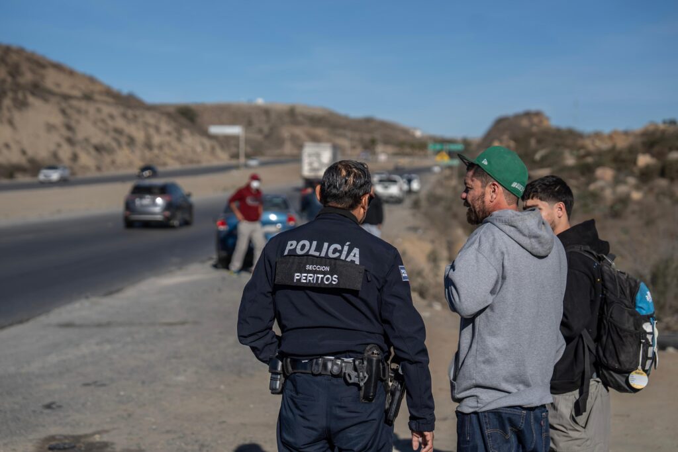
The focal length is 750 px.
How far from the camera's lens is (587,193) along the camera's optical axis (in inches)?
1095

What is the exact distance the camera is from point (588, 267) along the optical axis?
3.42 m

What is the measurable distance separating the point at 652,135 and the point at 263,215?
90.6 feet

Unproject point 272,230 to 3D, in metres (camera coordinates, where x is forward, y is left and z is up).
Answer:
(15.96, 1.41, -0.10)

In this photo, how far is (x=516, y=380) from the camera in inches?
117

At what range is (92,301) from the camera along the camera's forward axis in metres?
11.3

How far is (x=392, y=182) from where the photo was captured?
1753 inches

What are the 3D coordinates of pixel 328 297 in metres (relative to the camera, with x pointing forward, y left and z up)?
(2.98, 0.04, -0.28)

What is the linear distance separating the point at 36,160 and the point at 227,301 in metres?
55.3

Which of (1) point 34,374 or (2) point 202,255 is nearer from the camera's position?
(1) point 34,374

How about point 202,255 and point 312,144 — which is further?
point 312,144

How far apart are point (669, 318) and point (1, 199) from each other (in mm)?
31980

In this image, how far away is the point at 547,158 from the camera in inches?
1476

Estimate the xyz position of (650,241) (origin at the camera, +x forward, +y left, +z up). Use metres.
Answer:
(16.36, -6.79, -0.35)

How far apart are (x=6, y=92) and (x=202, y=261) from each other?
187 feet

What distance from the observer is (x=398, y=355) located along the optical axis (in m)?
3.00

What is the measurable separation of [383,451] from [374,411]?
19 centimetres

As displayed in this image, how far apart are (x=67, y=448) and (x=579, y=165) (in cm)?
3159

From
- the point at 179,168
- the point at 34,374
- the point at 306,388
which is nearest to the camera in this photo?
the point at 306,388

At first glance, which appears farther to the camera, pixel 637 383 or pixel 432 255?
pixel 432 255

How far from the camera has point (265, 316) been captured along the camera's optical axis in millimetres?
3121

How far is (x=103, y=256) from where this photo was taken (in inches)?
685

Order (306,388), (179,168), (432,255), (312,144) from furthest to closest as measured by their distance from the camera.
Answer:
1. (179,168)
2. (312,144)
3. (432,255)
4. (306,388)
